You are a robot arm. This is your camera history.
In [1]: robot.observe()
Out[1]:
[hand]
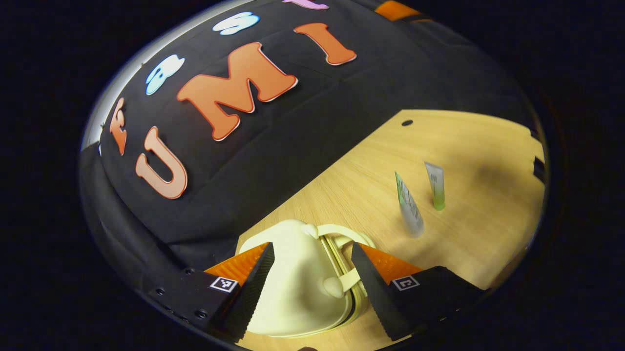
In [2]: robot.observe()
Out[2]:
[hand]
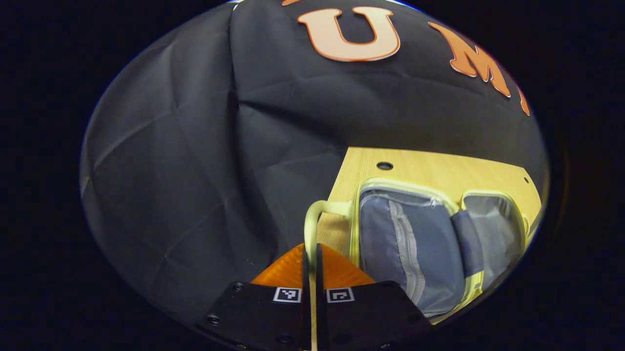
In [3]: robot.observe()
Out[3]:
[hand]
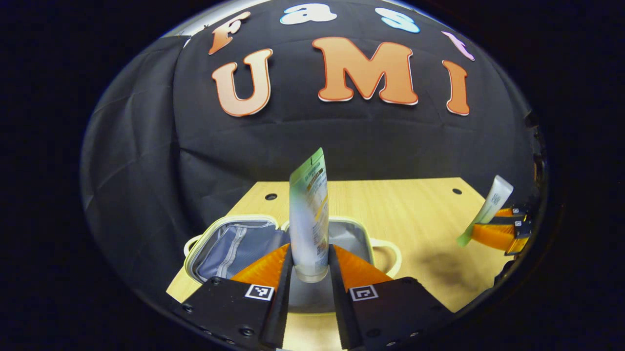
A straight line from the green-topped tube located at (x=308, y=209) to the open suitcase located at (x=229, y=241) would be 40cm long.
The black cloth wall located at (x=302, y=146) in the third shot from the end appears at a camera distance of 57cm.
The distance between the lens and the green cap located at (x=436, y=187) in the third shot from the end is 21cm.
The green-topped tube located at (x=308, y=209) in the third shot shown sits 10cm from the camera.
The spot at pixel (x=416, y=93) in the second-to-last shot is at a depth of 35cm.
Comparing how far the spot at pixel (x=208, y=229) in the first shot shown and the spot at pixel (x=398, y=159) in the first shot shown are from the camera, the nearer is the spot at pixel (x=398, y=159) in the first shot shown.
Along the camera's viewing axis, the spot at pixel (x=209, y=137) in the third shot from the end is 44cm out.
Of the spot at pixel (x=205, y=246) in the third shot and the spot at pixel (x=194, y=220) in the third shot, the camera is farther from the spot at pixel (x=194, y=220) in the third shot.
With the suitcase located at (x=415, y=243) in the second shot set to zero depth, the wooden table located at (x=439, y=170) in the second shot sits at 21cm.
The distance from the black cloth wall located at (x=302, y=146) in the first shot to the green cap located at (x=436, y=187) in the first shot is 47cm.
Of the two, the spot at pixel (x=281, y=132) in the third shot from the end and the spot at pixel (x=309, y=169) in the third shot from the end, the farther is the spot at pixel (x=309, y=169) in the third shot from the end.
